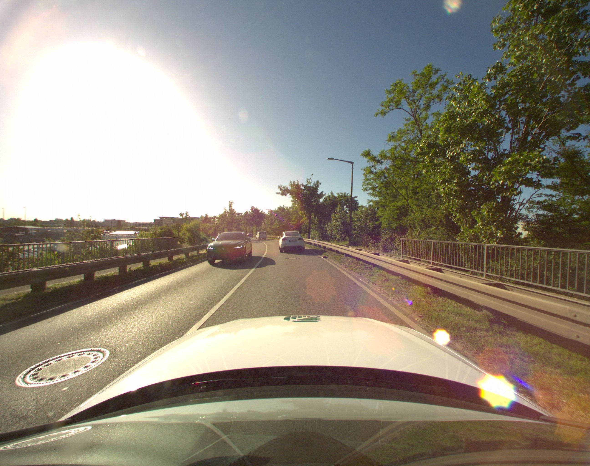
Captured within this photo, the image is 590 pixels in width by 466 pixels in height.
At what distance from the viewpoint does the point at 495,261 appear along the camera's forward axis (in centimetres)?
601

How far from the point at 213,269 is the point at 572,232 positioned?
55.3ft

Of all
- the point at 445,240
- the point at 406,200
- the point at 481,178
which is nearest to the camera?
the point at 481,178

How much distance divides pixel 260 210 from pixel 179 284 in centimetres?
6860

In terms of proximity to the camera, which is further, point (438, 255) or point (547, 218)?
point (547, 218)

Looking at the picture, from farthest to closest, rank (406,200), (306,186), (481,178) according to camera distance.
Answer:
(306,186)
(406,200)
(481,178)

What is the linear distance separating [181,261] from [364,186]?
35.3 ft

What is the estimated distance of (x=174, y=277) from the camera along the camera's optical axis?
7984mm

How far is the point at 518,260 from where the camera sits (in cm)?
593

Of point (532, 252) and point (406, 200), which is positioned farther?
point (406, 200)

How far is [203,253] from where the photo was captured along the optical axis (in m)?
15.1

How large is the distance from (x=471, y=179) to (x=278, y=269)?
7.51 m

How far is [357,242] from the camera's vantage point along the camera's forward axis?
22.2 metres

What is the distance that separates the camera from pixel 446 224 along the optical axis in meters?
10.7

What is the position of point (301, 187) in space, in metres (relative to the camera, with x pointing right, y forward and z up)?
(0.33, 27.33, 5.40)

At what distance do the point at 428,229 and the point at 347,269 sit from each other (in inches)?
220

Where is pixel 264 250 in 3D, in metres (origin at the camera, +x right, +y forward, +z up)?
(-2.94, 18.87, -1.60)

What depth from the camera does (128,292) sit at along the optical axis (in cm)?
604

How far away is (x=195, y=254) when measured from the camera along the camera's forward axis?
45.7 feet

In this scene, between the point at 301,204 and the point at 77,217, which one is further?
the point at 301,204

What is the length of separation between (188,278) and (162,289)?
1428mm

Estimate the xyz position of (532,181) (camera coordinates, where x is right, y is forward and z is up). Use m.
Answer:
(5.71, 5.41, 1.23)

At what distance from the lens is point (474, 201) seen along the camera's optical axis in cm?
776
